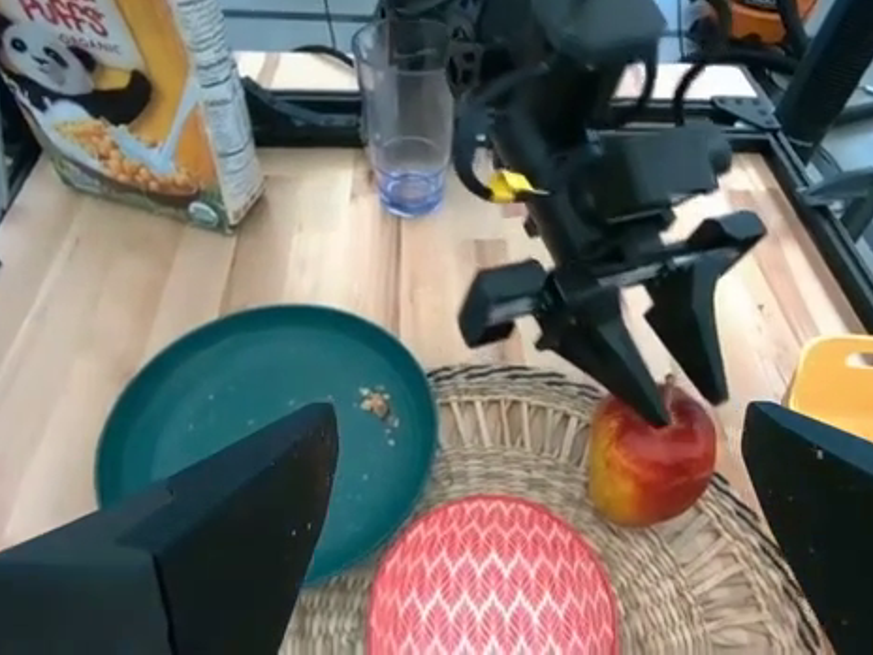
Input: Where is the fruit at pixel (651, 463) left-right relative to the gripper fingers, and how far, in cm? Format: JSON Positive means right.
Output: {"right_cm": 7.4}
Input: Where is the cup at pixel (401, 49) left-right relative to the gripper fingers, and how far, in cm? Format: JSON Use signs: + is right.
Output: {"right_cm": -7.9}
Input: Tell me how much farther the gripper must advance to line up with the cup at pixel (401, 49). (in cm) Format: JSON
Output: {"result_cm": 40.0}
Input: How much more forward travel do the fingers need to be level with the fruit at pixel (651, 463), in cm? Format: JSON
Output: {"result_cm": 18.1}
